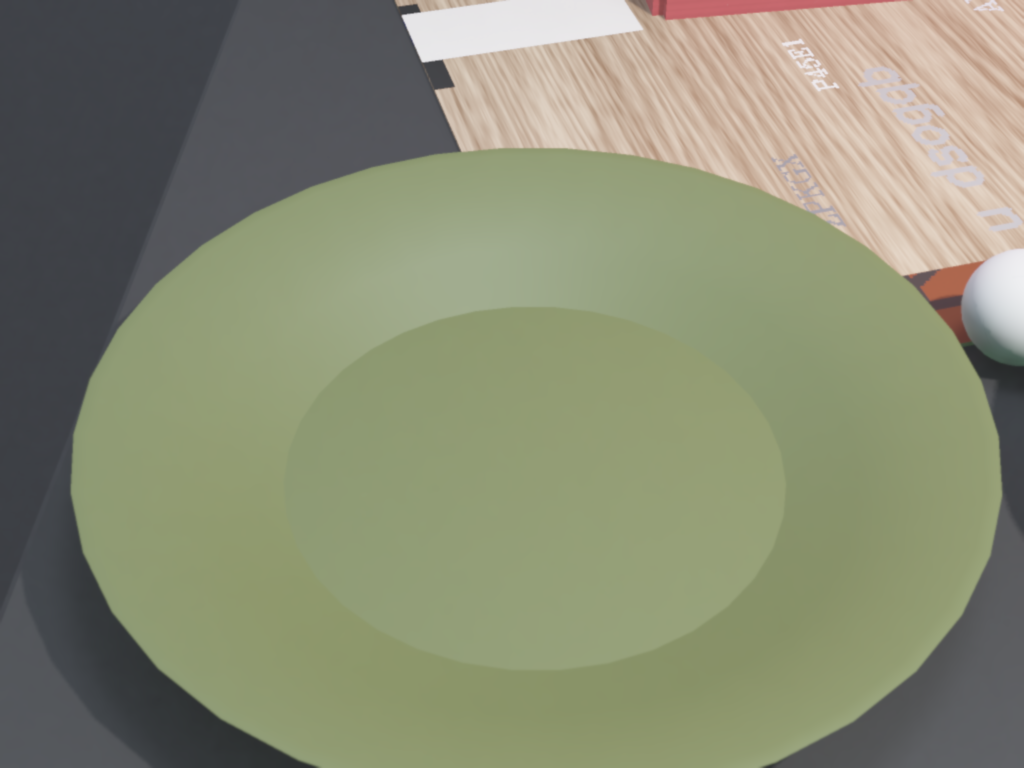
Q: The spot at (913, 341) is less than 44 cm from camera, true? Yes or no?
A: Yes
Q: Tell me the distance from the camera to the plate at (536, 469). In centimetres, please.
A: Approximately 34.0 cm
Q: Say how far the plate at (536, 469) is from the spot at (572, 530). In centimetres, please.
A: Approximately 1.9 cm
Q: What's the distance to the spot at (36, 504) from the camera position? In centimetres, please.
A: Approximately 153.7 cm
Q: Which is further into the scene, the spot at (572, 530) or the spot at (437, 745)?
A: The spot at (572, 530)
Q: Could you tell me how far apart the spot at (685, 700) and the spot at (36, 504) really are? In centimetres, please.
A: Approximately 134.7 cm
